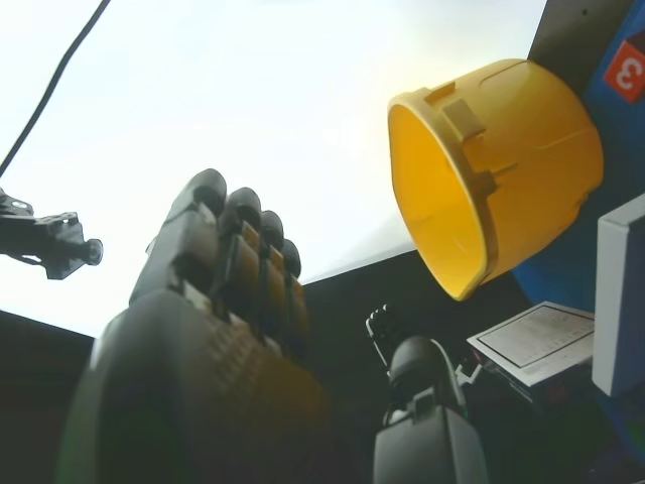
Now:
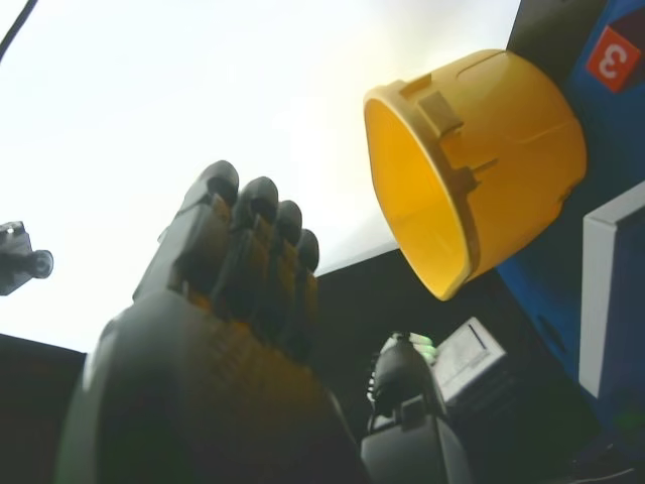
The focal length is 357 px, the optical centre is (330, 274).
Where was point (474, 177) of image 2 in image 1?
[494, 181]
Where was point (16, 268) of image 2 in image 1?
[71, 255]
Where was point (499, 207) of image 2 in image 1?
[517, 209]
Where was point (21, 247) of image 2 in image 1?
[76, 236]
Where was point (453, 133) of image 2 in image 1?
[475, 138]
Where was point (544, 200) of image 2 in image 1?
[561, 203]
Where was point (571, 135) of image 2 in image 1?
[589, 142]
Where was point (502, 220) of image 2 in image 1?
[519, 222]
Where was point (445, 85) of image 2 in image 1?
[469, 92]
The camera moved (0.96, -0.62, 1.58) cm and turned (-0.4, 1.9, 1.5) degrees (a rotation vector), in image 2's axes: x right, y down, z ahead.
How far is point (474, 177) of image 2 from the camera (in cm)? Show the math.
In image 1: (494, 181)
Lens distortion: small
With the camera's turn undone = (494, 181) rotated by (0.4, -1.9, -1.5) degrees = (478, 176)
Disparity in x = 478 - 474 = 4 px, too small to triangulate
Estimated depth ≈ 22.2 cm
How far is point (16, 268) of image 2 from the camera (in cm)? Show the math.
In image 1: (71, 255)
Lens distortion: too large to triangulate
Estimated depth ≈ 20.0 cm
